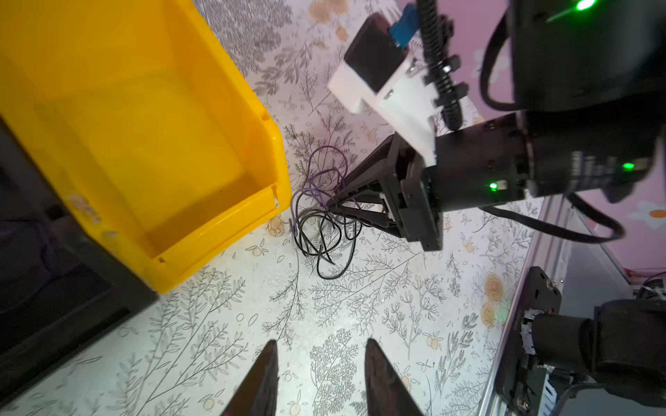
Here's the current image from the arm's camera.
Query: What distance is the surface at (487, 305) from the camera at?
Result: Its depth is about 12.4 in.
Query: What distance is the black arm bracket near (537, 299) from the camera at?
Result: Its depth is about 13.5 in.
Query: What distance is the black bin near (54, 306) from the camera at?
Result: Its depth is about 6.2 in.
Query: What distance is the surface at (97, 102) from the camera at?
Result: Its depth is about 7.5 in.
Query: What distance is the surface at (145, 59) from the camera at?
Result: Its depth is about 7.7 in.
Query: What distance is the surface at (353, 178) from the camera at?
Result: Its depth is about 8.2 in.
